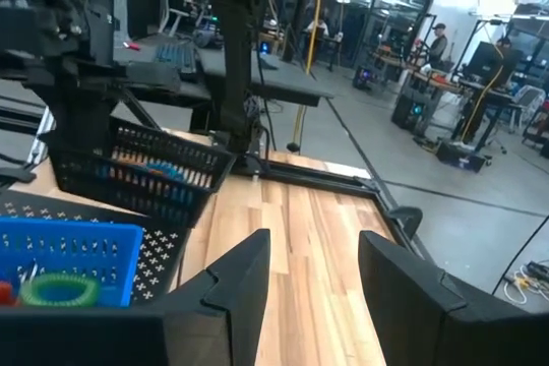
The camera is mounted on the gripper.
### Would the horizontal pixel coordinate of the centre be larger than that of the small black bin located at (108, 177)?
yes

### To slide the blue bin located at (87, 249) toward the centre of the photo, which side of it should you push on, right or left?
left

